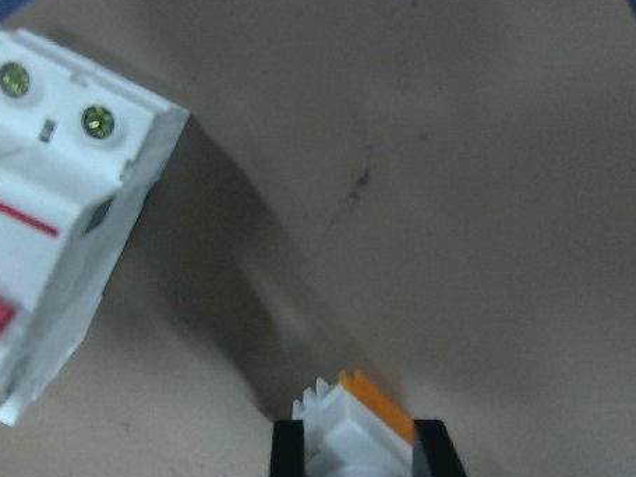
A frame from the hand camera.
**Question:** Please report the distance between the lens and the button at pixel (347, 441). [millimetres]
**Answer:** 157 mm

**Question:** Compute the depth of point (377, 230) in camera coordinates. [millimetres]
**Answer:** 175 mm

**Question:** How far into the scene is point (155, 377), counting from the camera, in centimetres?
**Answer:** 18.5 cm

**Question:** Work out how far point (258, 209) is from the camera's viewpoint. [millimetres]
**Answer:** 173 mm

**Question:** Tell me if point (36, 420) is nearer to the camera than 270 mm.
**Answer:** Yes

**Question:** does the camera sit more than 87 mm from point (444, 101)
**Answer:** Yes

